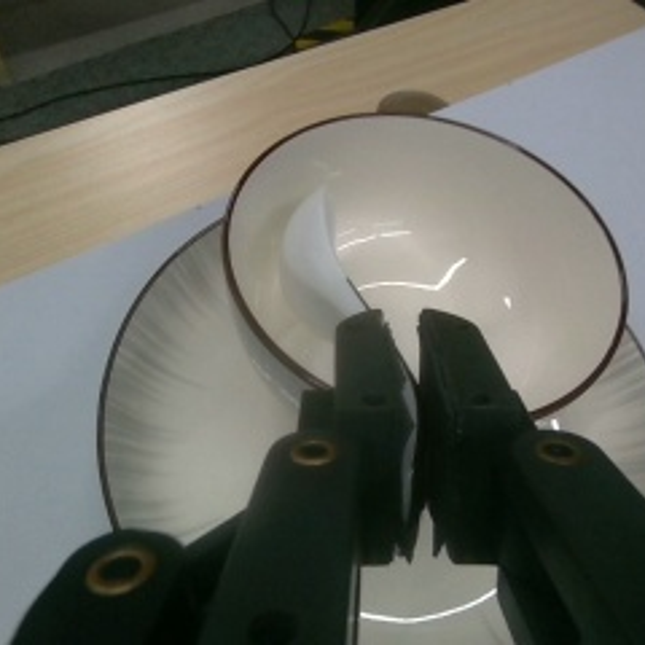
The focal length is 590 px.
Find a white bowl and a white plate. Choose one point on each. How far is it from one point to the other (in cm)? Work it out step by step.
White bowl: pixel (471, 237), depth ≈ 20.3 cm
White plate: pixel (197, 415), depth ≈ 19.2 cm
Offset in the image plane ≈ 11.0 cm
Depth offset = 20.3 − 19.2 = 1.1 cm
Straight-line distance = √(offset in the image plane² + depth offset²) = √(11.0² + 1.1²) = 11.1 cm
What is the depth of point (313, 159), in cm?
18.4
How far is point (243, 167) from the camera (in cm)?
30.2
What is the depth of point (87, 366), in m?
0.206
